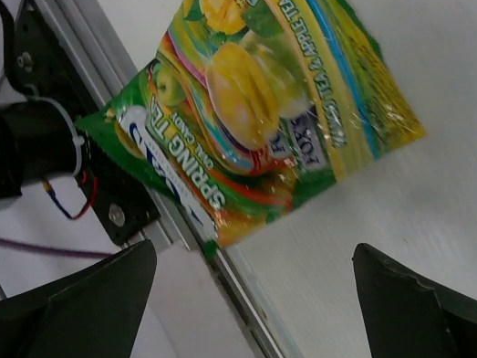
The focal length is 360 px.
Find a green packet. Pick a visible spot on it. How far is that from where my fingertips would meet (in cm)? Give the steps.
Where the fingertips would meet: pixel (254, 251), depth ≈ 14.9 cm
Green packet: pixel (267, 97), depth ≈ 16.4 cm
Ahead = object depth − fingertip depth = 16.4 − 14.9 = 1.5 cm
Right of the fingertips ≈ 0.6 cm
Down from the fingertips ≈ -6.9 cm
Straight-line distance = √(ahead² + right² + down²) = √(1.5² + 0.6² + (-6.9)²) = 7.1 cm
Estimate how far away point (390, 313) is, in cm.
10.8
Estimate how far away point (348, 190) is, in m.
0.191
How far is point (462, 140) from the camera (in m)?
0.155
